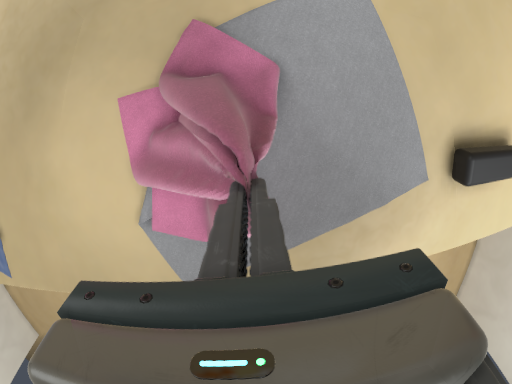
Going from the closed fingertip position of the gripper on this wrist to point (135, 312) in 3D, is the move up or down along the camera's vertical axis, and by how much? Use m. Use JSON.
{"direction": "down", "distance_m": 0.035}

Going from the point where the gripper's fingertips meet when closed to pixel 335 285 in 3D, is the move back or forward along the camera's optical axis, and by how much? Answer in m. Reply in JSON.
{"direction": "back", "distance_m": 0.140}

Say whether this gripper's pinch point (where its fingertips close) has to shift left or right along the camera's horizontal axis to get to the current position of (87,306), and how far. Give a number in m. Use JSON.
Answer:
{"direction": "left", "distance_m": 0.051}

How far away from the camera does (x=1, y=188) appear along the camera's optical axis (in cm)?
33.6

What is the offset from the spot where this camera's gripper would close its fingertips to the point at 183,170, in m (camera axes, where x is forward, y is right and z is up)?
(0.070, -0.076, 0.025)

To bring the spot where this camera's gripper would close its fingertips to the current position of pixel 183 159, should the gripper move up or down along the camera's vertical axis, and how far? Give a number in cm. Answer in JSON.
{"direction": "up", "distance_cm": 3.8}

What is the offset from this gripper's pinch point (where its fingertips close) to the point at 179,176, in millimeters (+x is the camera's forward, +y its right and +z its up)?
(67, -80, 18)

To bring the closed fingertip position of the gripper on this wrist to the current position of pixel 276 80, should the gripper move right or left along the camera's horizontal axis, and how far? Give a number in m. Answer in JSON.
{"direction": "right", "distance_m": 0.030}

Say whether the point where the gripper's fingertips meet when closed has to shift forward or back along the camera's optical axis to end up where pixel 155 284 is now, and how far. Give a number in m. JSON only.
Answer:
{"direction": "back", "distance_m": 0.131}

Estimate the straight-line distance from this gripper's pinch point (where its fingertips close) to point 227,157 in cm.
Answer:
3.8

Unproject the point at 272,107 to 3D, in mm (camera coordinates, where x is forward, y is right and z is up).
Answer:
(275, 18, 95)

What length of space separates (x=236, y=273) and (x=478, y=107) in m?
0.50

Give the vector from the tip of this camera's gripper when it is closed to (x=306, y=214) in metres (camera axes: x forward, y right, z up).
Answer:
(0.167, 0.081, -0.033)

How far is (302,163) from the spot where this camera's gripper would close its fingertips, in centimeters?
15.9

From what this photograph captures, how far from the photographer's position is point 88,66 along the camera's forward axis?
279 mm

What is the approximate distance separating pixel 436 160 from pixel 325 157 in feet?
0.68

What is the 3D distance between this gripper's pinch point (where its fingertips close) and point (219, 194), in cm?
3.6

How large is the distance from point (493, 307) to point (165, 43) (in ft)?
7.21

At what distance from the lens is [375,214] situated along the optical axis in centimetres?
38.3

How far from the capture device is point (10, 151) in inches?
12.28
